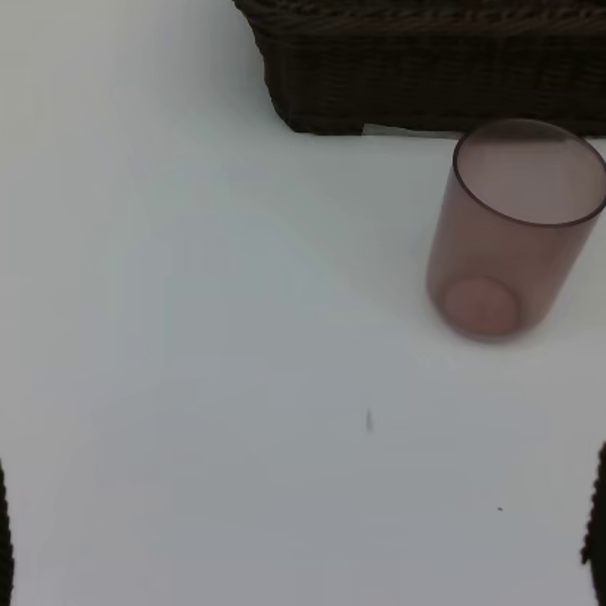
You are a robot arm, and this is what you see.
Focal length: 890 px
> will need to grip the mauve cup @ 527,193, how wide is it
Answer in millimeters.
64 mm.
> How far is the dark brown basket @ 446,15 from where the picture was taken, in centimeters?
46 cm.
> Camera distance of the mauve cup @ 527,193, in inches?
17 in.
